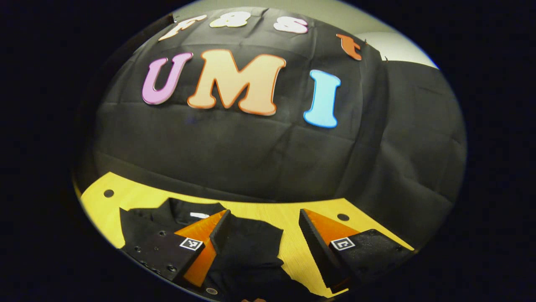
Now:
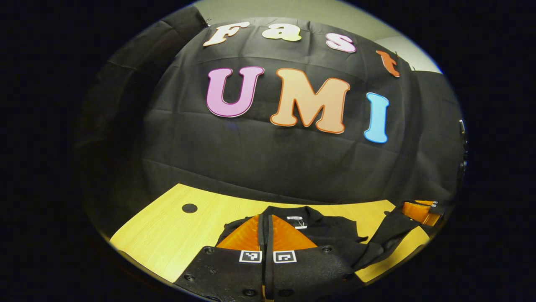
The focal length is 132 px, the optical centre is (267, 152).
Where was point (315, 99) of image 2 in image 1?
[239, 76]
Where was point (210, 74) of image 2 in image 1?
[151, 64]
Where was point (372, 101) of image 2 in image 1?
[316, 79]
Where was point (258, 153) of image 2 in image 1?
[176, 140]
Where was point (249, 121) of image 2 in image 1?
[173, 106]
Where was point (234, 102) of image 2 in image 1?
[161, 88]
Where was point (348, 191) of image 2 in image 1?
[286, 186]
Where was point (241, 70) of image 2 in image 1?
[174, 58]
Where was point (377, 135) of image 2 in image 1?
[322, 117]
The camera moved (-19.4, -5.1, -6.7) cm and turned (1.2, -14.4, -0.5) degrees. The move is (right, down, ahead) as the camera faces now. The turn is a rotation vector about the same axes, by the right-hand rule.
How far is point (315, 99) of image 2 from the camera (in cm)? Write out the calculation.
Same point in image 1: (239, 76)
Lens distortion: too large to triangulate
Depth ≈ 47.9 cm
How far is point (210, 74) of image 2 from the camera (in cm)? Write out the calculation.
Same point in image 1: (151, 64)
Lens distortion: too large to triangulate
Depth ≈ 52.2 cm
